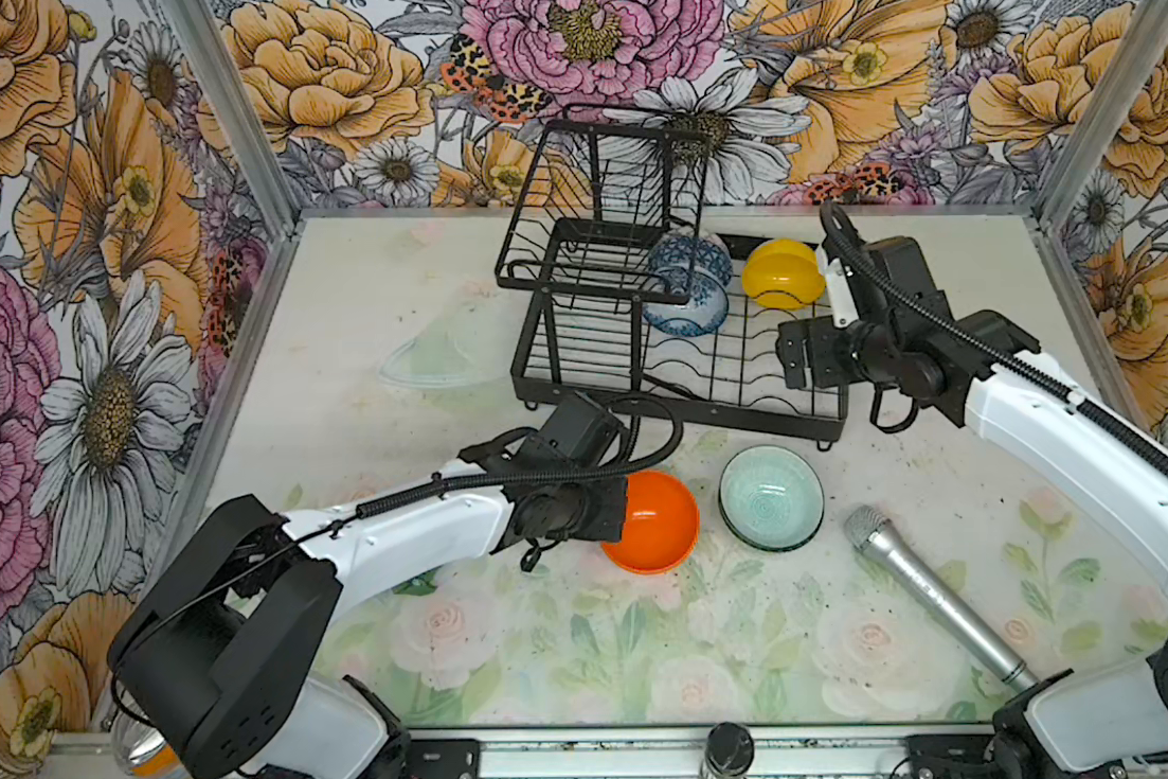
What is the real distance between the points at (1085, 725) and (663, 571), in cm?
40.5
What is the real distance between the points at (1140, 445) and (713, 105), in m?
0.754
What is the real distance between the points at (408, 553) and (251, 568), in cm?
9.5
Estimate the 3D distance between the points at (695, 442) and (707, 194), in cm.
43.9
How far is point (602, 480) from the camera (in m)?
0.811
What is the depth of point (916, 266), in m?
0.652
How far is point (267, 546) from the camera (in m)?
0.490
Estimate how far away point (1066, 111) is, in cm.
114.8
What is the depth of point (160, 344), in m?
0.961
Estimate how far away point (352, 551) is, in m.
0.486
